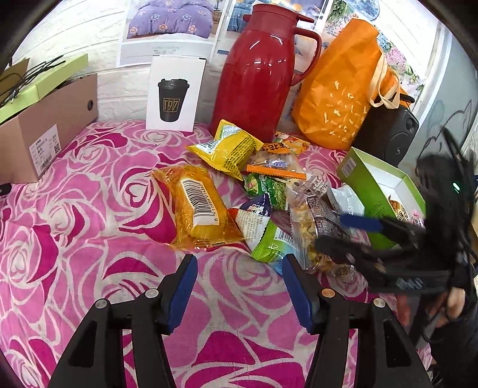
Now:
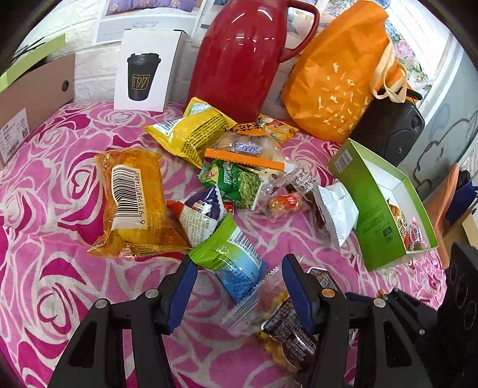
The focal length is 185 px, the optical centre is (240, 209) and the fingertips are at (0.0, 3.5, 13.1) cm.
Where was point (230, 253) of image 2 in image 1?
[279, 247]
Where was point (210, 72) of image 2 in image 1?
[233, 96]
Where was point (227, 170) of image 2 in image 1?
[263, 181]
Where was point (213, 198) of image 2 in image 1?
[265, 201]
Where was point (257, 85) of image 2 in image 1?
[273, 106]
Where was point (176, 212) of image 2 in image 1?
[232, 215]
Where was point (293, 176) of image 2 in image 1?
[310, 183]
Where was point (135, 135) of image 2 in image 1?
[176, 153]
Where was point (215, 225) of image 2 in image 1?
[267, 221]
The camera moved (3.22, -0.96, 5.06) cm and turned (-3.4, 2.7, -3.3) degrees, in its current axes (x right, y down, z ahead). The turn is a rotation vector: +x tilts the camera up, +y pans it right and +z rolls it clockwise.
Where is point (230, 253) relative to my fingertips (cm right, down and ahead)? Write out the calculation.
In image 1: (279, 247)
Lens distortion: small
With the camera's turn undone = (279, 247) rotated by (3.4, -2.7, 3.3) degrees = (268, 237)
Shift in x = 268 - 230 = 38 px
Pixels from centre = 268 - 240 = 28 px
Depth = (focal length × move right - pixels from centre × move ahead) / shift = (185 × 3.22 - 28 × 5.06) / 38 = (595.7 - 141.68) / 38 = 454.02 / 38 = 11.9 cm
Right of the camera = (x - centre x) × depth / focal length = (230 - 240) × 11.9 / 185 = -0.6 cm
Down from the camera = (y - centre y) × depth / focal length = (253 - 209) × 11.9 / 185 = 2.8 cm
Offset = (right, down, depth) - fingertips = (-0.6, 2.8, 11.9) - (0.0, 3.5, 13.1) = (-0.6, -0.7, -1.2) cm
Between the fingers? yes
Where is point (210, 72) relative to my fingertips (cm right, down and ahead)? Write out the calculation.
In image 1: (233, 96)
Lens distortion: too large to triangulate
Depth by eye ≈ 21.2 cm
Right of the camera ≈ -4.4 cm
Down from the camera ≈ -20.1 cm
Offset = (right, down, depth) - fingertips = (-4.4, -20.1, 21.2) - (0.0, 3.5, 13.1) = (-4.4, -23.6, 8.1) cm
Between the fingers? no
